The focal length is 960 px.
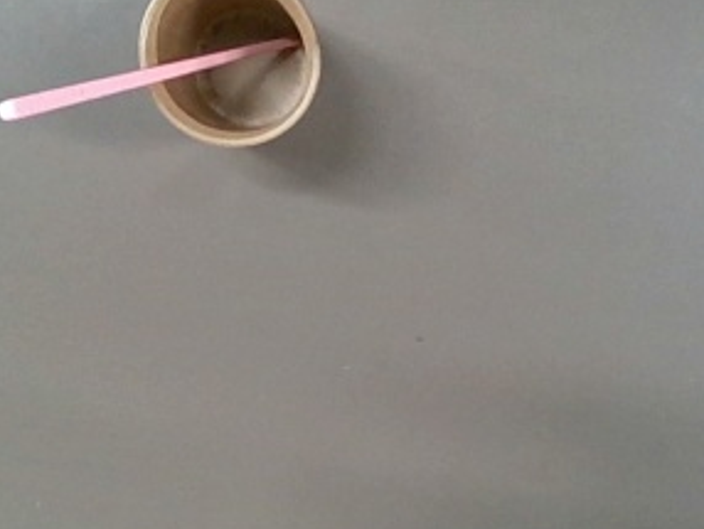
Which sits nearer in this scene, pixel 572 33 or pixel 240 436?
pixel 572 33

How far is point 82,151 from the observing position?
1.803 feet

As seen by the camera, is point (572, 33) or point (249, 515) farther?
point (249, 515)

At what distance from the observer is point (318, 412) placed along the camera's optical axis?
1.895 ft

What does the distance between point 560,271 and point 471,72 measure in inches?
5.02

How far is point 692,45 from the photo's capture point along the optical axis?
0.546m

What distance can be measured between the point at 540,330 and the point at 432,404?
7.8 cm

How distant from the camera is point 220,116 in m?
0.534

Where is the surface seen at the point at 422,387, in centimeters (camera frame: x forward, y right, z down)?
(57.6, 4.1, 7.4)

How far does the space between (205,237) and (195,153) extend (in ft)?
0.162

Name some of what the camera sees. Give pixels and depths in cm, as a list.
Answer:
- chopstick (136, 79): 40.3 cm
- orange-brown cup (232, 102): 54.4 cm

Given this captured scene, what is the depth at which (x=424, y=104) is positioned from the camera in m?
0.549

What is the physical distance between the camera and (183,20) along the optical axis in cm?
46.0

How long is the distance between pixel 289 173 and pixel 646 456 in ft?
0.900

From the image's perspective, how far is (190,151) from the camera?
0.551 metres

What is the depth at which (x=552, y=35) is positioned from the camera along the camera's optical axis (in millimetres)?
544

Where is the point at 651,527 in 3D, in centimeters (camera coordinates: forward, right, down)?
(59.3, 18.2, 16.1)

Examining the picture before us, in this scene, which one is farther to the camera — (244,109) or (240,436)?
(240,436)
